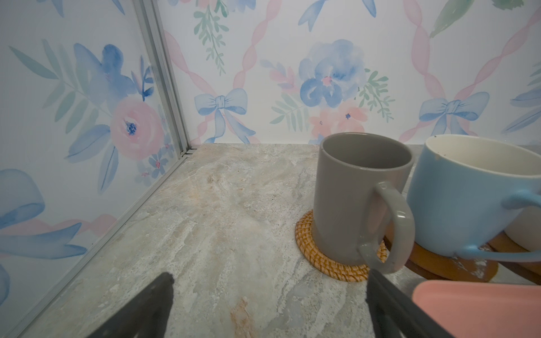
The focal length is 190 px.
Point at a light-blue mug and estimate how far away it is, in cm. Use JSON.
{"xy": [476, 181], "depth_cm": 15.5}
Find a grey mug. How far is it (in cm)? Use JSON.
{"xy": [356, 173], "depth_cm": 15.3}
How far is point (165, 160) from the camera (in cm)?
49.9
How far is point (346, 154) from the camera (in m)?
0.22
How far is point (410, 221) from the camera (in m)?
0.13
